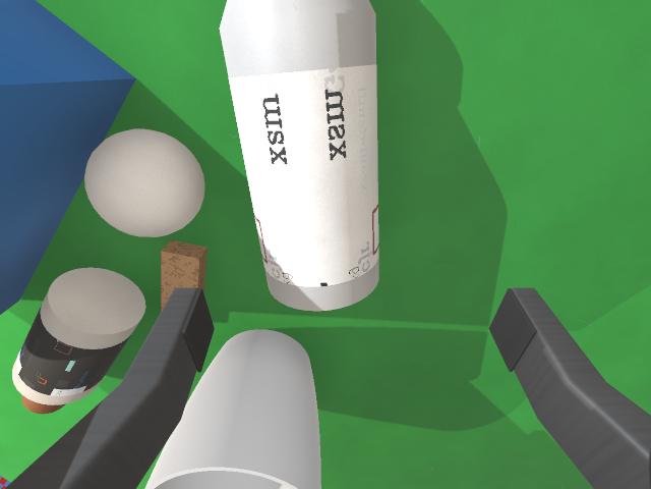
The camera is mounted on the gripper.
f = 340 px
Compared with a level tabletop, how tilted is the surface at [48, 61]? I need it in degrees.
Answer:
90 degrees.
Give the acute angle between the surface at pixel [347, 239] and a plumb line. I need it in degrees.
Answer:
63 degrees.
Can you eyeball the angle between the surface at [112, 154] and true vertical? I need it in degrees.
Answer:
42 degrees.
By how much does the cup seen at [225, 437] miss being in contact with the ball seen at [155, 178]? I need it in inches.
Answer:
3.8 inches.
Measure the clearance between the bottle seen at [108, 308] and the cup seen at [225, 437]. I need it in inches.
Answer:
2.2 inches.
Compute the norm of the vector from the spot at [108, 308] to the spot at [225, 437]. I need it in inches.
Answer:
4.5 inches.
